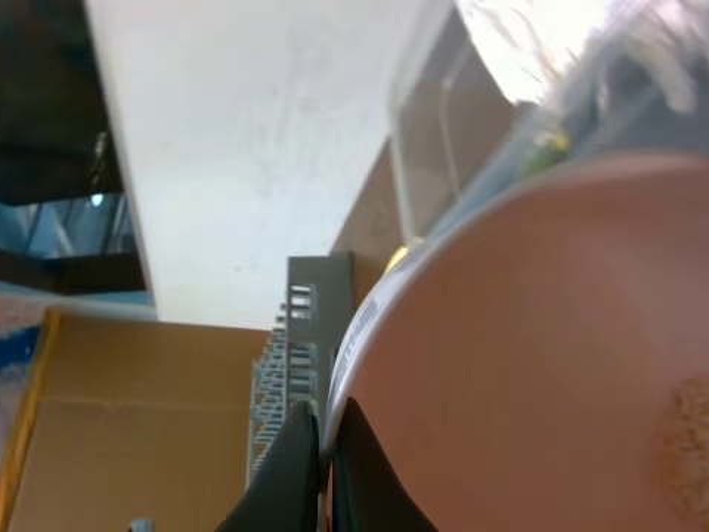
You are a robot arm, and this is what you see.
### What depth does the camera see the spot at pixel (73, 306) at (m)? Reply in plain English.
The distance from the camera to the spot at pixel (73, 306) is 1.198 meters.

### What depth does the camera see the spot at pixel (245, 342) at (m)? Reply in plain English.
The distance from the camera to the spot at pixel (245, 342) is 1.267 meters.

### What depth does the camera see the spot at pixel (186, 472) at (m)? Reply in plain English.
The distance from the camera to the spot at pixel (186, 472) is 1.091 meters.

